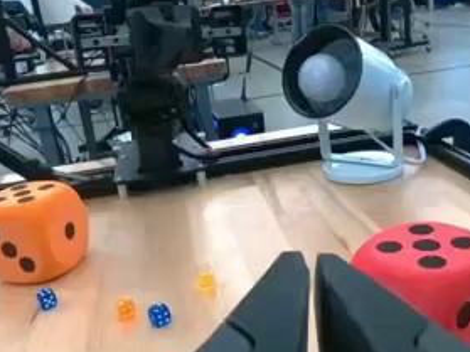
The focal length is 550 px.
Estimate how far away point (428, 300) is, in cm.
31.0
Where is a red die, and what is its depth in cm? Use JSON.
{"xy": [432, 261], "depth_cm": 32.3}
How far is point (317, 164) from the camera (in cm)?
76.3
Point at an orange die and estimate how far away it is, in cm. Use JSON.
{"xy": [32, 228], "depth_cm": 50.0}
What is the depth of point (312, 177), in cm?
72.0
